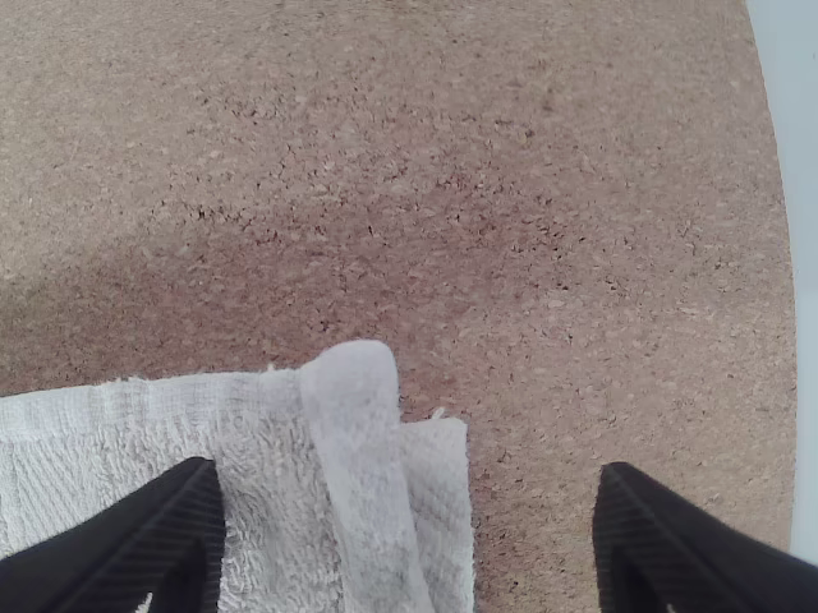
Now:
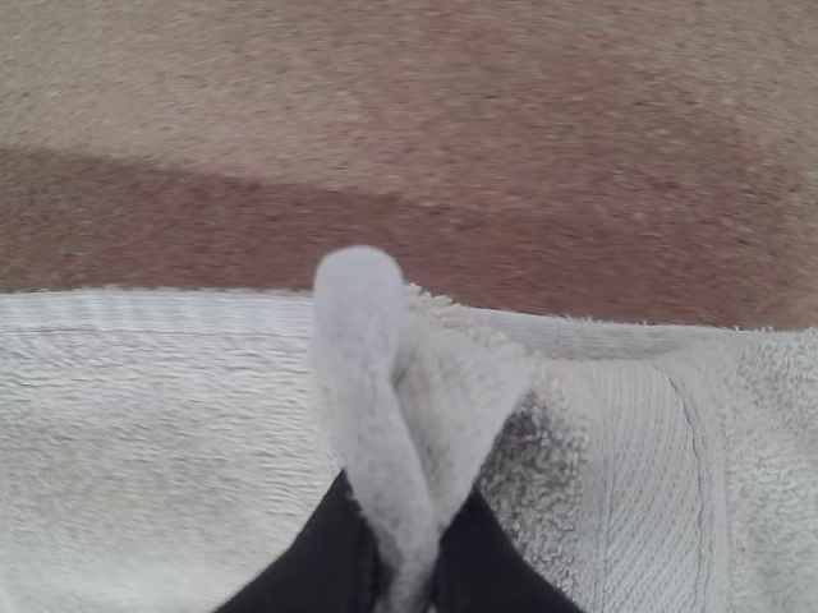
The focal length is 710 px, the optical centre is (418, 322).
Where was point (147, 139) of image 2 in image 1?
out of view
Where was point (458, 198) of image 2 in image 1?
[24, 267]
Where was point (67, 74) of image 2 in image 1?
out of view
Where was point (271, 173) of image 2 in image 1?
out of view
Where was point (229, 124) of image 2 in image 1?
out of view
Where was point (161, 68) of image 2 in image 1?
out of view
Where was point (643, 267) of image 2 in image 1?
[185, 305]
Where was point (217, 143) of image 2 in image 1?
out of view
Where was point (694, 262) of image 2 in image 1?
[245, 289]
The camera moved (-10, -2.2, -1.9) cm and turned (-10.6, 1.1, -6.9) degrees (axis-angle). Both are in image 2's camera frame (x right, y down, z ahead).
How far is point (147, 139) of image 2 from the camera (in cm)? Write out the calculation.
In image 1: out of view, so can't triangulate
Depth by eye ≈ 15.0 cm
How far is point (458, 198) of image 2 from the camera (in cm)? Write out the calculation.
In image 1: (24, 267)
Lens distortion: too large to triangulate
Depth by eye ≈ 15.3 cm
